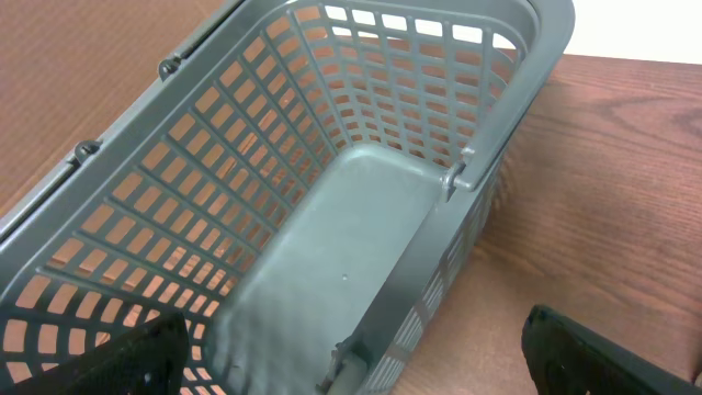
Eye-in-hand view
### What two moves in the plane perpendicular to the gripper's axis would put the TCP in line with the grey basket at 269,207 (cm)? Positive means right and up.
-11.2, -14.6

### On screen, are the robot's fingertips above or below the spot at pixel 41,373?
above

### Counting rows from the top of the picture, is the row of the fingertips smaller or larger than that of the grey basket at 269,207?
larger

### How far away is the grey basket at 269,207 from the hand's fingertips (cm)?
39.2

